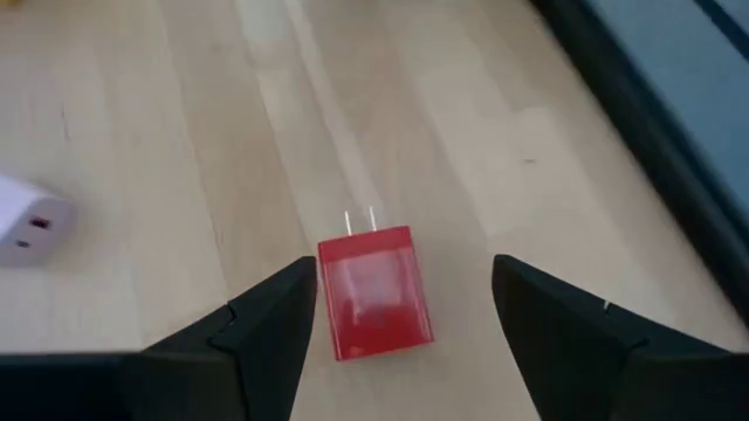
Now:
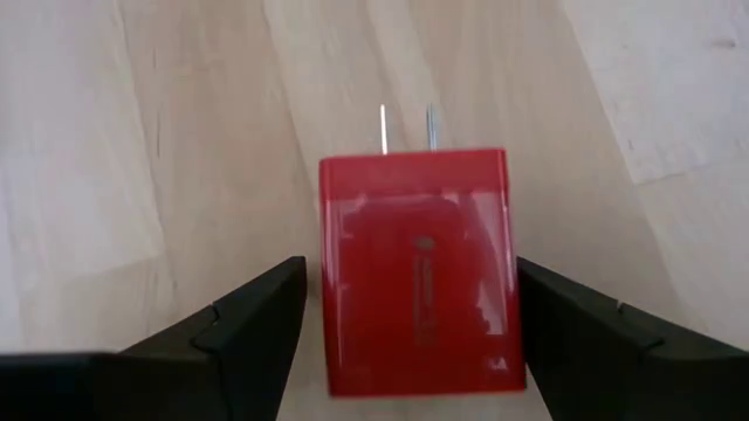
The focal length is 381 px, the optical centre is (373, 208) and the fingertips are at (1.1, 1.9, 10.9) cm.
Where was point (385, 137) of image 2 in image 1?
[348, 225]
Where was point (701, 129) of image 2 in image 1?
[520, 208]
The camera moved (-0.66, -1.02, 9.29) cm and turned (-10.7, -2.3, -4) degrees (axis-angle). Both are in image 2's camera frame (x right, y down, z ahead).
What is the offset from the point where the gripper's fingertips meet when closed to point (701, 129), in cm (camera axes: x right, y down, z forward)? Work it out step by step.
Same point in image 1: (520, 208)
Lens distortion: small
Corrected for the turn = (520, 208) rotated by (10.7, 2.3, 4) degrees = (542, 147)
Disparity in x = 542 - 701 = -159 px
Pixels from centre = 542 - 373 = 169 px
Depth = (focal length * move right - pixels from centre * move ahead) / disparity = (381 * (-0.66) - 169 * 9.29) / (-159) = (-251.46 - 1570.01) / (-159) = -1821.47 / (-159) = 11.5 cm
Right of the camera: about 10.1 cm
Down from the camera: about -2.4 cm
From the fingertips = (right, down, depth) - fingertips = (10.1, -2.4, 11.5) - (1.1, 1.9, 10.9) = (9.0, -4.3, 0.6) cm
If I closed now, would that point be between the fingertips? no
